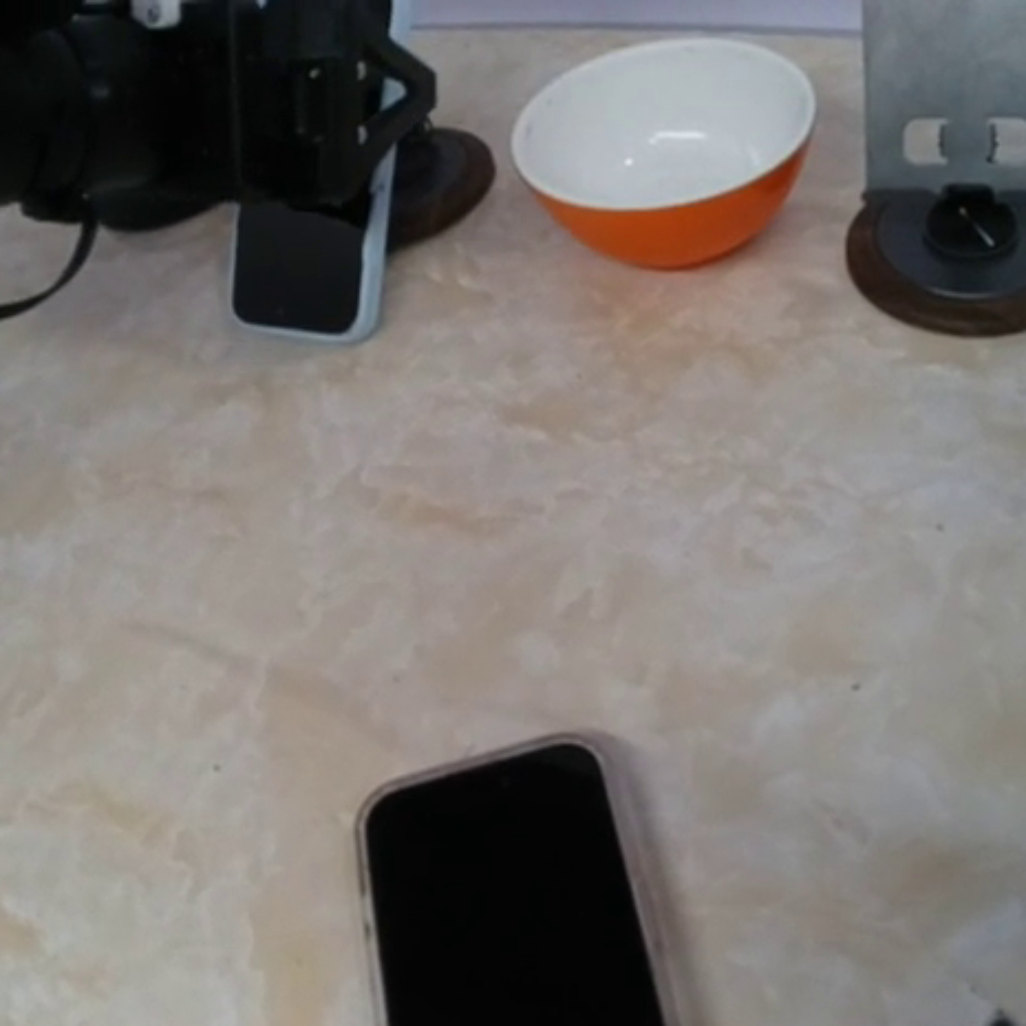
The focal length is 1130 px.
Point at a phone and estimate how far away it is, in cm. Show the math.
Location: (506, 925)
Endpoints: (366, 927), (638, 896)
Size in the image = √((638 - 366)² + (927 - 896)²) = 274 px
True size ≈ 7.4 cm
Depth = focal length · true size / size in the image = 1130 · 7.4 / 274 = 30.5 cm
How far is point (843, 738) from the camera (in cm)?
30.0
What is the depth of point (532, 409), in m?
0.41
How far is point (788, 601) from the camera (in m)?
0.33
